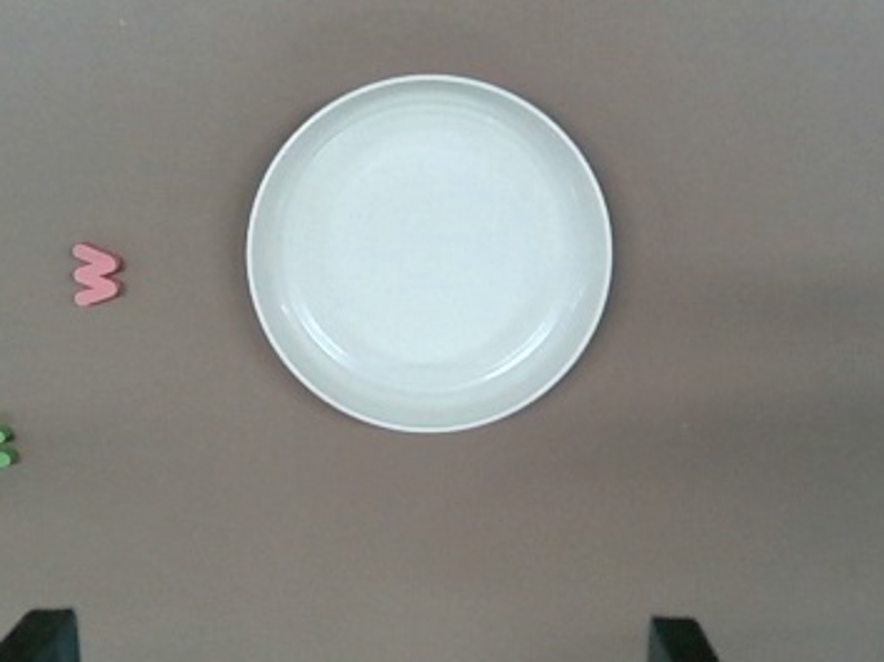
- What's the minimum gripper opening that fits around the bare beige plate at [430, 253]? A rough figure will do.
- 8 inches
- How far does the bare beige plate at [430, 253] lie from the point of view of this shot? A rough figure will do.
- 22 inches
